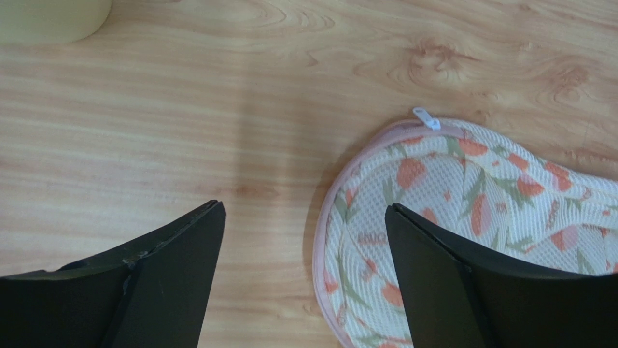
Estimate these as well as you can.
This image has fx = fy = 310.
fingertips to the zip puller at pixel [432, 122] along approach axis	82 mm
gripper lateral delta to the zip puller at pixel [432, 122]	right 89 mm
